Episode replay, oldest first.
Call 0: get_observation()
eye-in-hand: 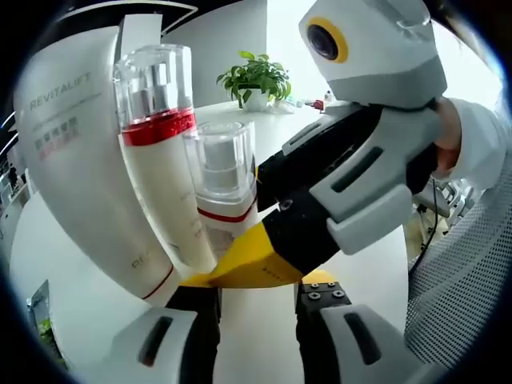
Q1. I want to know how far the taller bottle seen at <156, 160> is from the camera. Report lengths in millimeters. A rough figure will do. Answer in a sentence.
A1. The z-distance from the camera to the taller bottle seen at <156, 160> is 69 mm.

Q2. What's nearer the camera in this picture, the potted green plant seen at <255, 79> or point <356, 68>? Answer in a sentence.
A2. Comparing the potted green plant seen at <255, 79> with point <356, 68>, the nearer to the camera is point <356, 68>.

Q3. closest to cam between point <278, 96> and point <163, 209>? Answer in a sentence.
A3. Looking at point <278, 96> and point <163, 209>, what sits nearer the lens is point <163, 209>.

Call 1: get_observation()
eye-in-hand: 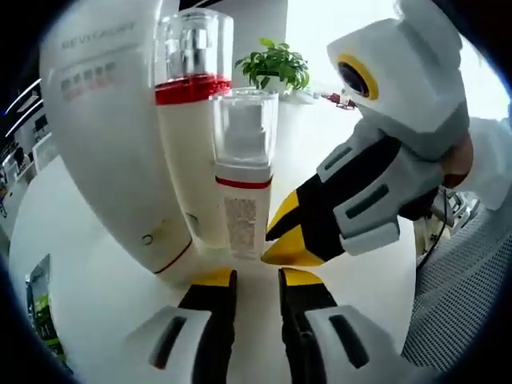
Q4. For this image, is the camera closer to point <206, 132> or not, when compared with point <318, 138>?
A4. yes

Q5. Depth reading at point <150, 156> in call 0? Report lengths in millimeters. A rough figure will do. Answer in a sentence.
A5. Measured from the camera, point <150, 156> in call 0 is 67 mm away.

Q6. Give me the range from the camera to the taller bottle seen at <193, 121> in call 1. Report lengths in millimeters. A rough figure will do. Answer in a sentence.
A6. The scene depth at the taller bottle seen at <193, 121> in call 1 is 68 mm.

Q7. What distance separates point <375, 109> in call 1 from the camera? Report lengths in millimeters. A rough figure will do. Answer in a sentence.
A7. The depth of point <375, 109> in call 1 is 65 mm.

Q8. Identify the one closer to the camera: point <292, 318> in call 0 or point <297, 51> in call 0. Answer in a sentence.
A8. Of point <292, 318> in call 0 and point <297, 51> in call 0, nearest the camera position is point <292, 318> in call 0.

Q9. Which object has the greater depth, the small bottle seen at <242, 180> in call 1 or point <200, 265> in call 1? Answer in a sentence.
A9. Of the two, the small bottle seen at <242, 180> in call 1 and point <200, 265> in call 1, the farther is point <200, 265> in call 1.

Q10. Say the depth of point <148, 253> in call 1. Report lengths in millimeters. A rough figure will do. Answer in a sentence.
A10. In camera coordinates, point <148, 253> in call 1 has a depth of 76 mm.

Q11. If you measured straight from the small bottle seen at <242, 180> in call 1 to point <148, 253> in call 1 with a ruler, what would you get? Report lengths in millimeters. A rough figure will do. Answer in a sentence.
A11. Going straight from the small bottle seen at <242, 180> in call 1 to point <148, 253> in call 1 covers 67 mm.

